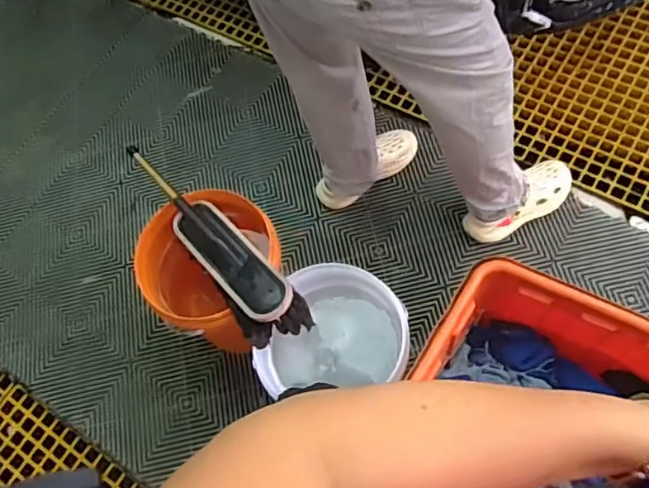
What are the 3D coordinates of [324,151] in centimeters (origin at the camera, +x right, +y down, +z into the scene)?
(0.1, -21.9, 138.3)

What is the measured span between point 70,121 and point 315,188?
0.848 meters

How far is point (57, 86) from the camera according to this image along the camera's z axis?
1912 mm

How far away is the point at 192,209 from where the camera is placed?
1.225m

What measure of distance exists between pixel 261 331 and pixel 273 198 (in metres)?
0.605

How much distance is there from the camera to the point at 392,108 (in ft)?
5.648

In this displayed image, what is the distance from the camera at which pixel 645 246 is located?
4.802 feet

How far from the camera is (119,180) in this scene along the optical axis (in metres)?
1.748

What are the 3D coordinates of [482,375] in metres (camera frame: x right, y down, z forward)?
(0.324, 0.270, 1.194)

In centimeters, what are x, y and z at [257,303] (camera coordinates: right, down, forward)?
(-13.0, 11.6, 112.8)

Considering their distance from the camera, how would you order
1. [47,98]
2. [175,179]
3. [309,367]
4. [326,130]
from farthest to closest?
[47,98]
[175,179]
[326,130]
[309,367]

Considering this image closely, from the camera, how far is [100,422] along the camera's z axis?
142.8cm

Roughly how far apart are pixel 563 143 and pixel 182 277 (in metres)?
1.090

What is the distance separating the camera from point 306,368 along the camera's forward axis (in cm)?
117.8

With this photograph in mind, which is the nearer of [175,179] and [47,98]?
[175,179]

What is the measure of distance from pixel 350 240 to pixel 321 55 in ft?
1.761

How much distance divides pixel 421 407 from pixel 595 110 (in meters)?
1.574

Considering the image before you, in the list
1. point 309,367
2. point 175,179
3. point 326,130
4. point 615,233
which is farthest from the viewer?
point 175,179

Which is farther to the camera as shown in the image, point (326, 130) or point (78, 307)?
point (78, 307)

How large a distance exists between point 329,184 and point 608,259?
0.733 metres

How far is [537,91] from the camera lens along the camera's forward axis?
1683mm

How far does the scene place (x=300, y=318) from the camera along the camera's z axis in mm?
1120

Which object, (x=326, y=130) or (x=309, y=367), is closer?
(x=309, y=367)
